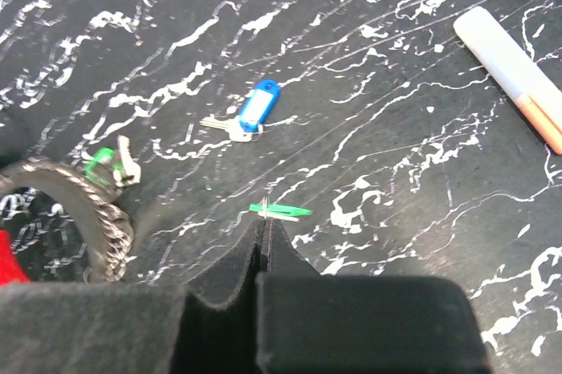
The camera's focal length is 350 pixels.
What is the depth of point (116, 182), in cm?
32.7
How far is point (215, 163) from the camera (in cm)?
30.1
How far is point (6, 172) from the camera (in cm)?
22.6
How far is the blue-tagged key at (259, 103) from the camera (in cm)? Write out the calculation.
Real size ≈ 4.9 cm
Opposite edges: (244, 130), (273, 81)
Apparent size = √((273 − 244)² + (130 − 81)²) = 57 px
Distance = focal length × real size ÷ apparent size = 350 × 4.9 ÷ 57 = 30.1 cm
